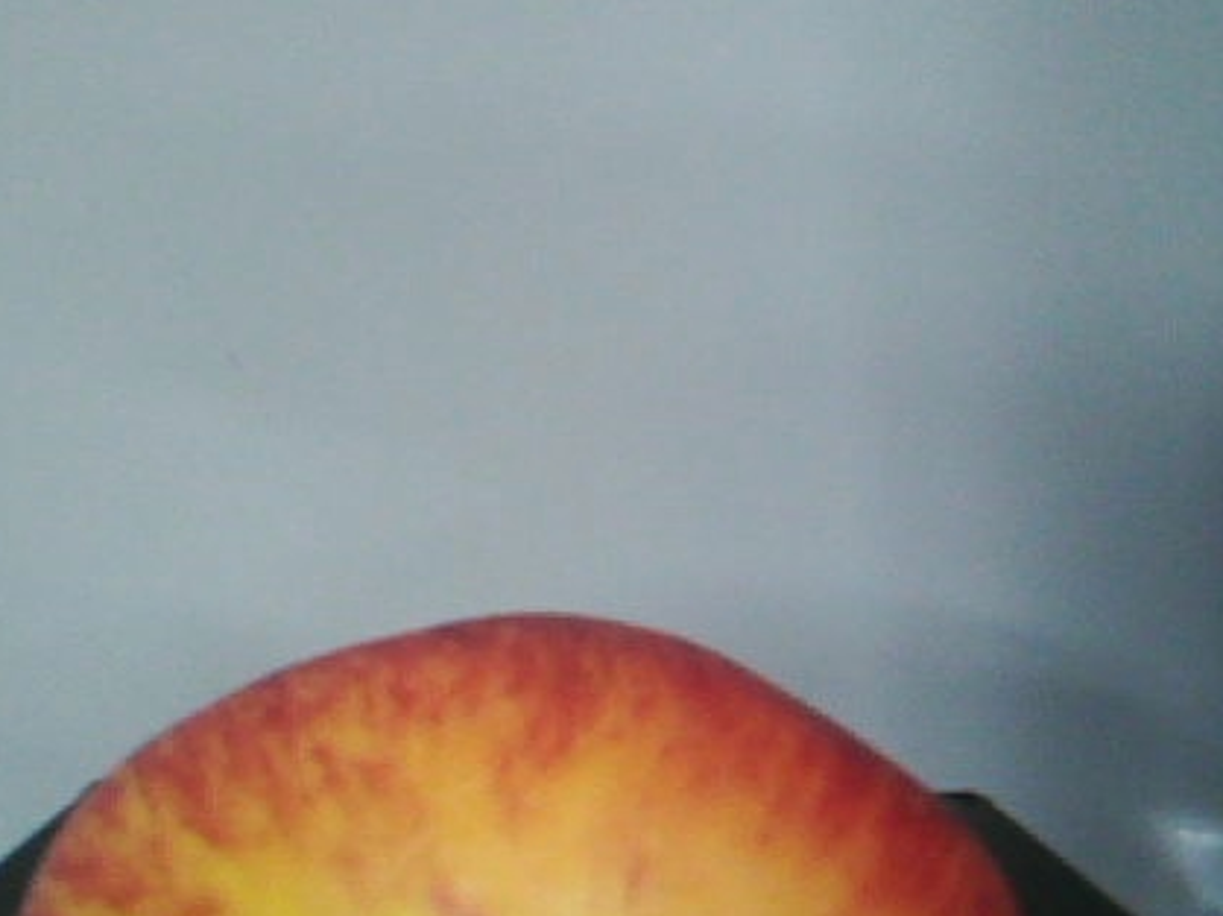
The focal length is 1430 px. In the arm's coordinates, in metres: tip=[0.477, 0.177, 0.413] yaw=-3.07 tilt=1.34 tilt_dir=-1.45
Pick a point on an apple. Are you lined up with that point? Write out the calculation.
Apple: at (513, 873)
Spot straight below the gripper: (545, 891)
Gap right in the picture ≈ 0.004 m
Gap up in the picture ≈ -0.027 m
Picture right, in the arm's axes = (cos(yaw), sin(yaw)) = (cos(-3.07), sin(-3.07)) = (-0.997, -0.072)
Picture up, in the arm's axes = (-sin(yaw), cos(yaw)) = (0.072, -0.997)
Move = gap right × picture right + gap up × picture up = 0.004 × (-0.997, -0.072) + (-0.027) × (0.072, -0.997) = (-0.006, 0.027) m
Goal = tip + move = (0.477, 0.177) + (-0.006, 0.027) = (0.471, 0.204) m
Distance to move = √((-0.006)² + 0.027²) = 0.028 m
Lined up (within 0.02 m)? 0.028 ≥ 0.02, so no
